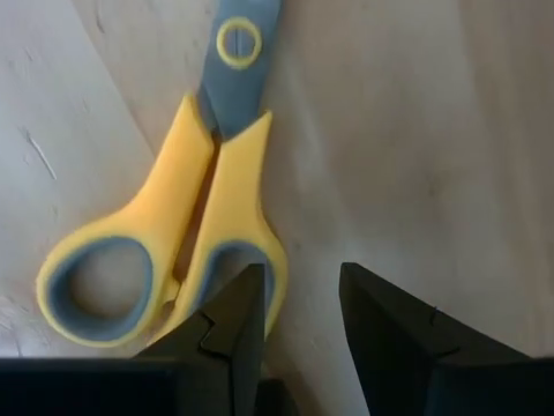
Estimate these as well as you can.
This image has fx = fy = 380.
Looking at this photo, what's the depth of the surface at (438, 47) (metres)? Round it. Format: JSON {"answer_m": 0.10}
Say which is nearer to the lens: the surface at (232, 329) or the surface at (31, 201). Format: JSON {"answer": "surface at (232, 329)"}
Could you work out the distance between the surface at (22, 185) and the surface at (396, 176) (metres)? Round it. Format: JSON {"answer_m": 0.11}
